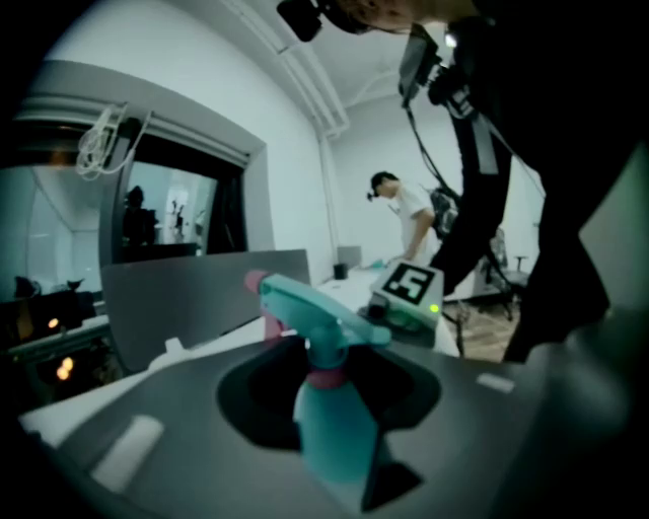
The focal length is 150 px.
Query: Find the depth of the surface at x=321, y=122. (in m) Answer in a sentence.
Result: The surface at x=321, y=122 appears at a camera distance of 1.66 metres.
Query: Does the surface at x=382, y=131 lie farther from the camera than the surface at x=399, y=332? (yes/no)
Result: Yes
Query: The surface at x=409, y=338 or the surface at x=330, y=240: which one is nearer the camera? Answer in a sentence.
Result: Measured from the camera, the closer of the surface at x=409, y=338 and the surface at x=330, y=240 is the surface at x=409, y=338.
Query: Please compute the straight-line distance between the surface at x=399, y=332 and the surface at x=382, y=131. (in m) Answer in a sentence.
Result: The real-world distance between the surface at x=399, y=332 and the surface at x=382, y=131 is approximately 2.52 metres.
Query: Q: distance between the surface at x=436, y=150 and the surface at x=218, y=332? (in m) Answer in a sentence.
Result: distance from the surface at x=436, y=150 to the surface at x=218, y=332 is roughly 2.55 metres
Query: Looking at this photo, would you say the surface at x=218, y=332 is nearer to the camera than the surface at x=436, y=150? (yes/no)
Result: Yes
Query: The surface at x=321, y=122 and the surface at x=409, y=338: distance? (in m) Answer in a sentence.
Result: The actual distance between the surface at x=321, y=122 and the surface at x=409, y=338 is close to 2.50 metres.
